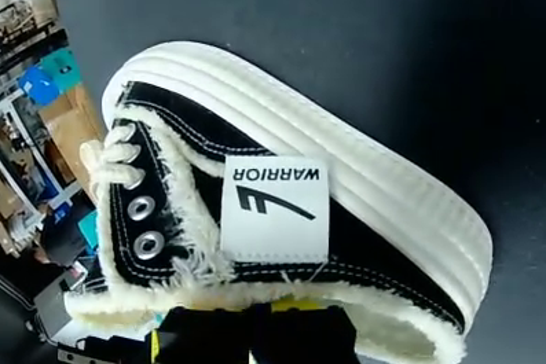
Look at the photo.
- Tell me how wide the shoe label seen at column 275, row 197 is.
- approx. 3.4 centimeters
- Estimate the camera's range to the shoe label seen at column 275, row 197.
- approx. 9.4 centimeters
